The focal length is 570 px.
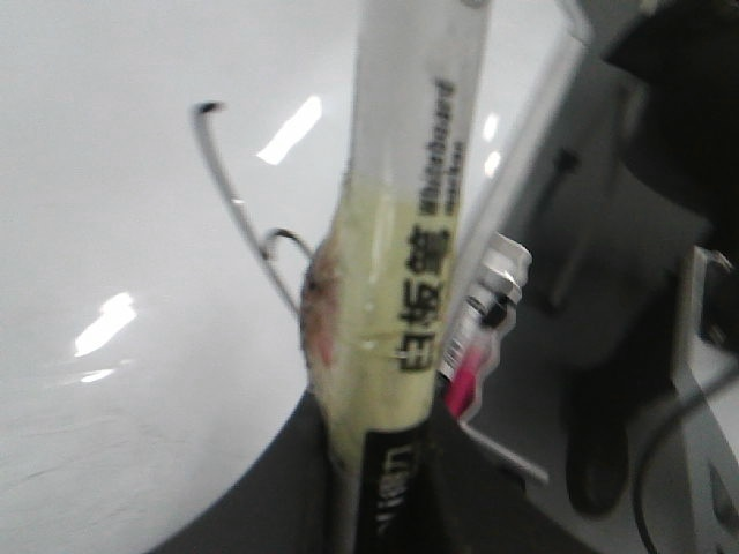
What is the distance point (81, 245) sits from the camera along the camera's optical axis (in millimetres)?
174

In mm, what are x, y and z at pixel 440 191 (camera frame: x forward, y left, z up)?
(88, -11, 10)

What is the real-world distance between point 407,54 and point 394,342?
4.4 centimetres

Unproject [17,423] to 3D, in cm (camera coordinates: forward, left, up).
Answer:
(15.8, 9.7, -4.7)

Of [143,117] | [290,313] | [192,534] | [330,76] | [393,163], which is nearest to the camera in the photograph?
[192,534]

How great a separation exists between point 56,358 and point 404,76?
13.8cm

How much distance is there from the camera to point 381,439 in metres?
0.093

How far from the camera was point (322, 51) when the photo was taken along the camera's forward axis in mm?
247

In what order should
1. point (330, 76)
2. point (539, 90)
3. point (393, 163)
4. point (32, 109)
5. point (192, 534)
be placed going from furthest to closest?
point (539, 90) → point (330, 76) → point (32, 109) → point (393, 163) → point (192, 534)

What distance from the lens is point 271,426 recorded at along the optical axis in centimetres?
20.8

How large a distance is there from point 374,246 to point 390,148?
1.5 centimetres

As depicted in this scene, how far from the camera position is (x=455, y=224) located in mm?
92

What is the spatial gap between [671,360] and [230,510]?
18.58 inches

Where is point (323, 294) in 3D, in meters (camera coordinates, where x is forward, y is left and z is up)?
(0.108, 0.009, -0.008)

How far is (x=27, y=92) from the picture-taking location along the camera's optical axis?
0.557ft

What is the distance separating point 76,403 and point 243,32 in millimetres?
145

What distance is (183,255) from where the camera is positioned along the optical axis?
19.4cm

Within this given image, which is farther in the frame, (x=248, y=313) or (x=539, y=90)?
(x=539, y=90)

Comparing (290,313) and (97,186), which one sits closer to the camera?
(97,186)

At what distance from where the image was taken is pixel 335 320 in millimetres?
99

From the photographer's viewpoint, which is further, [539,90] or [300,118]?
[539,90]

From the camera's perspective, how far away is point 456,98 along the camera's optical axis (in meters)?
0.087

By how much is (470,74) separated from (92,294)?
138 millimetres
